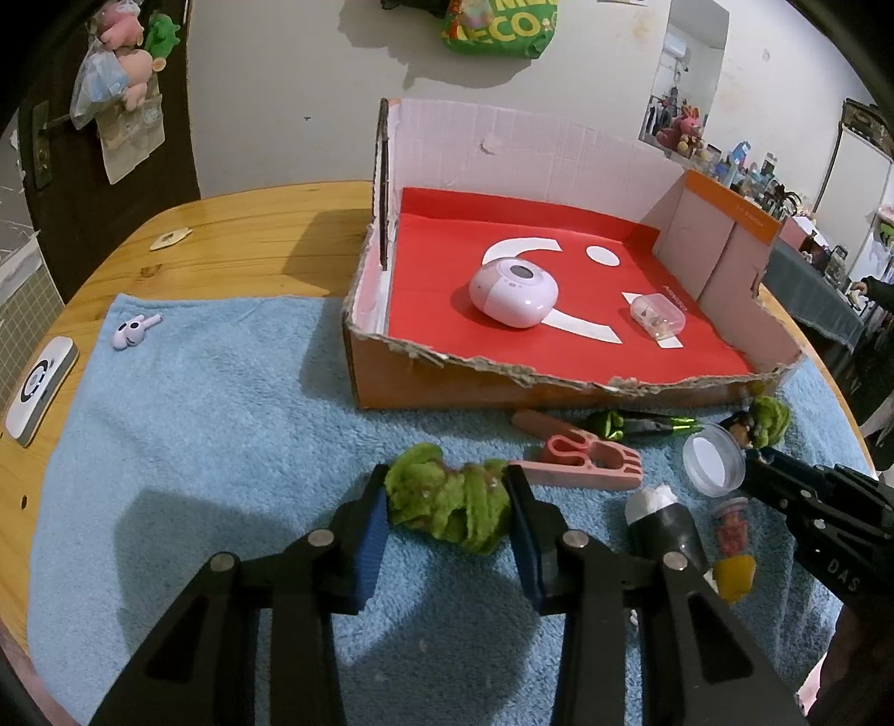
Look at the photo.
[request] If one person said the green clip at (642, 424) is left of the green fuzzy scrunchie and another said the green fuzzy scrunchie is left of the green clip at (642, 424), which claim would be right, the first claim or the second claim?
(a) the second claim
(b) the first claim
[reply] (a)
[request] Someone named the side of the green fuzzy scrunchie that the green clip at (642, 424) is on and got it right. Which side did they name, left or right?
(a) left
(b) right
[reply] (b)
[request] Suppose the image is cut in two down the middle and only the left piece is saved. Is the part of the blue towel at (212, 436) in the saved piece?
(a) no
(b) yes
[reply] (b)
